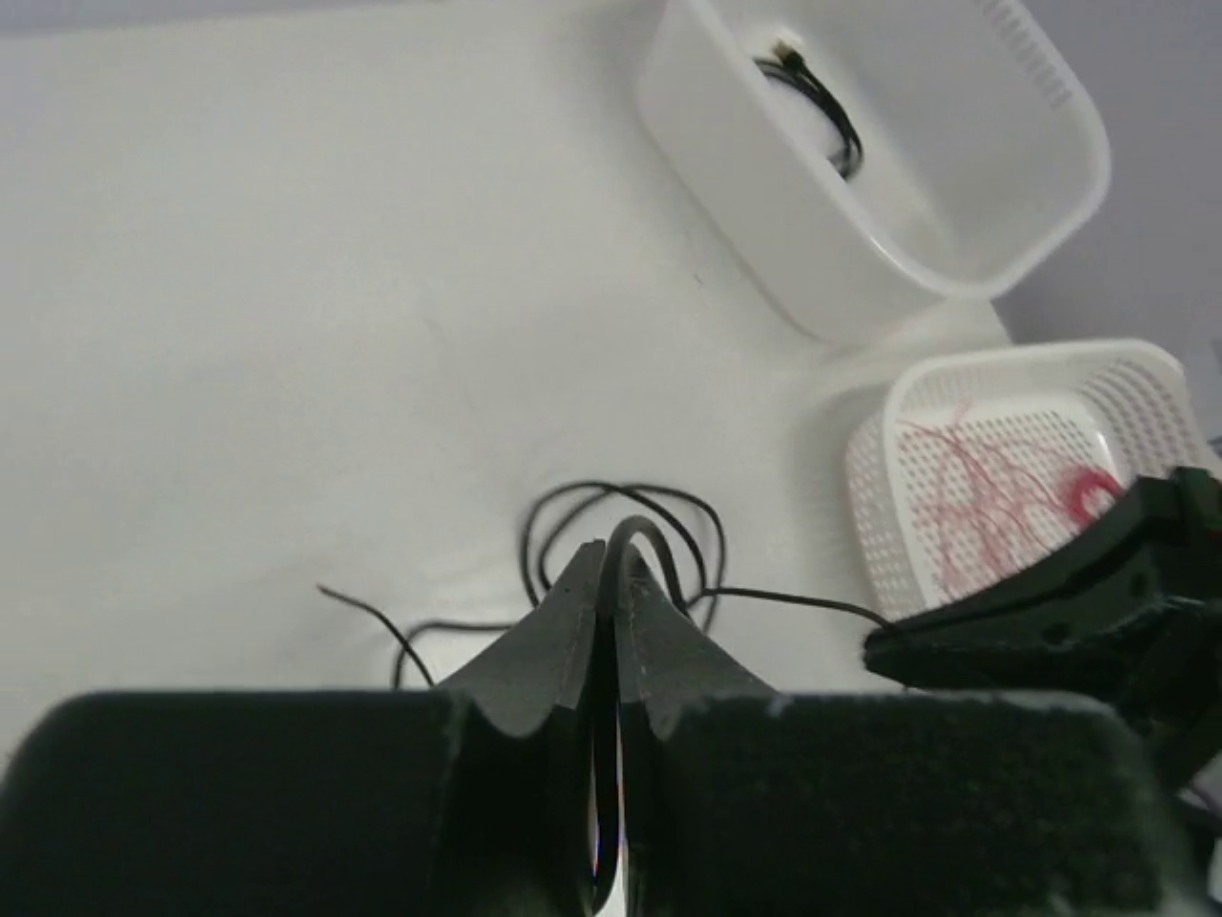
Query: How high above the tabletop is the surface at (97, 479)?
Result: Its height is 0.0 centimetres.
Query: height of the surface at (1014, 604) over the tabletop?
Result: Its height is 28.0 centimetres.
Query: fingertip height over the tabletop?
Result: The drop is 35.1 centimetres.
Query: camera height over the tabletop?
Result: The camera is at 49.2 centimetres.
